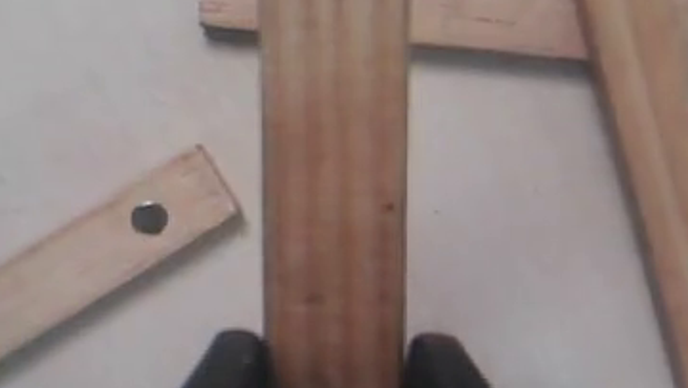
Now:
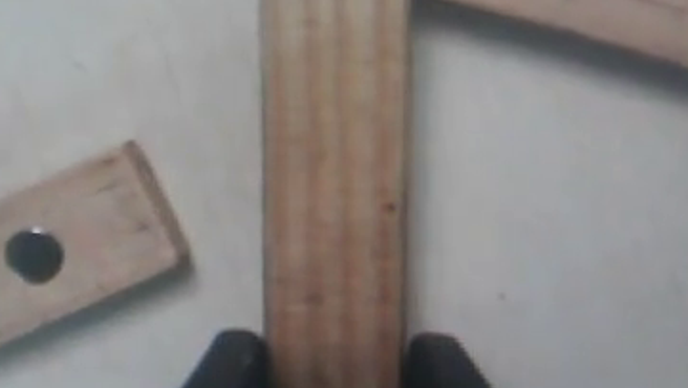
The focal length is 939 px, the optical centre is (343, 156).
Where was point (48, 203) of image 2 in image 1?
[154, 185]
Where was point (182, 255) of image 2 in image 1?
[238, 210]
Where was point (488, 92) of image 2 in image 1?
[409, 88]
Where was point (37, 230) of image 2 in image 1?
[149, 202]
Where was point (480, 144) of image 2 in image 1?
[409, 119]
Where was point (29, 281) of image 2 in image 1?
[147, 235]
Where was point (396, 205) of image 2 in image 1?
moved
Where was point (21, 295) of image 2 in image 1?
[143, 244]
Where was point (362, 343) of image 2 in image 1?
moved
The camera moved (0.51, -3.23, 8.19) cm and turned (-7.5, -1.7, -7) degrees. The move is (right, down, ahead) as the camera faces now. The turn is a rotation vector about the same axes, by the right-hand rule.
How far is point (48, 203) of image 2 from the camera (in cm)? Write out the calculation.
Same point in image 1: (154, 185)
Lens distortion: small
Without the rotation = (154, 185) rotated by (7.5, 1.7, 7) degrees = (187, 41)
Disparity in y = 41 - 203 = -162 px
Pixels from centre = 41 - 156 = -115 px
Depth = (focal length · move down - pixels from centre · move ahead) / disparity = (939 · (-3.23) - (-115) · 8.19) / (-162) = (-3032.97 - (-941.85)) / (-162) = -2091.12 / (-162) = 12.9 cm
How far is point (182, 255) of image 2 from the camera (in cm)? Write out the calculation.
Same point in image 1: (238, 210)
Lens distortion: small
Without the rotation = (238, 210) rotated by (7.5, 1.7, 7) degrees = (268, 76)
Disparity in y = 76 - 255 = -179 px
Pixels from centre = 76 - 156 = -80 px
Depth = (focal length · move down - pixels from centre · move ahead) / disparity = (939 · (-3.23) - (-80) · 8.19) / (-179) = (-3032.97 - (-655.2)) / (-179) = -2377.77 / (-179) = 13.3 cm
